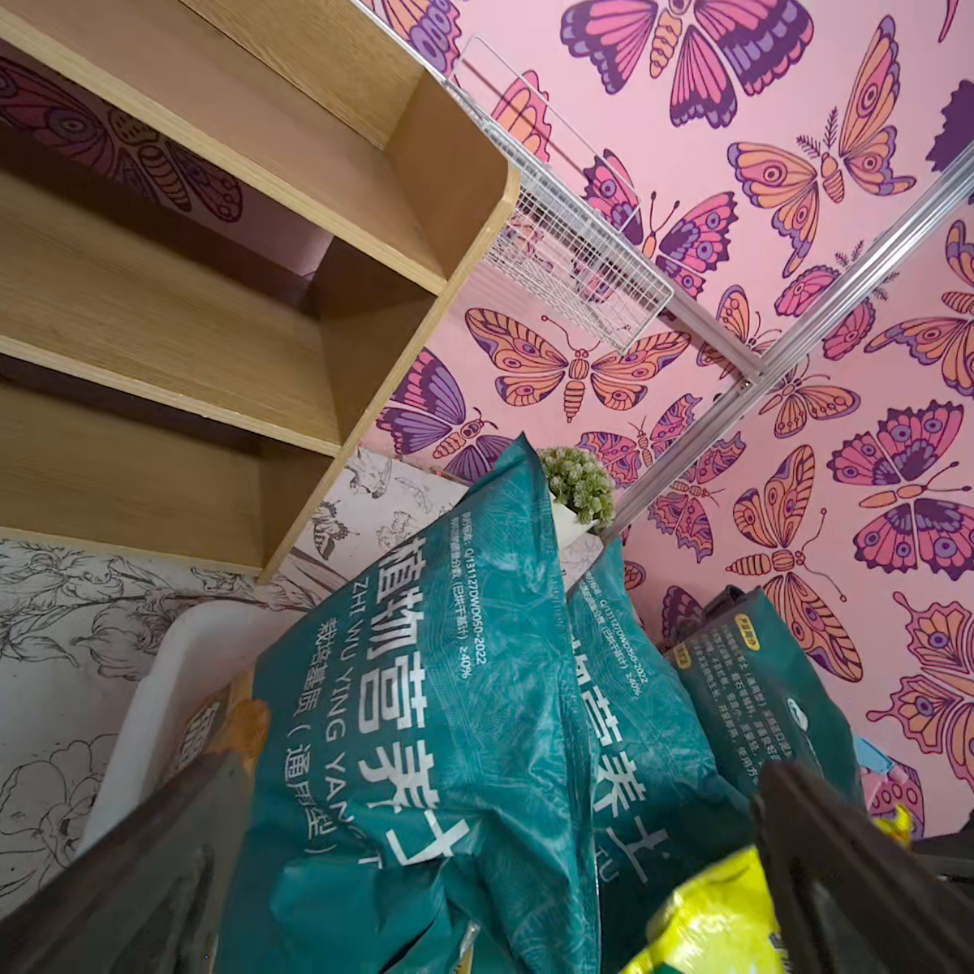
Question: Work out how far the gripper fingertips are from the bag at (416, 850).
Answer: approx 15.0 centimetres

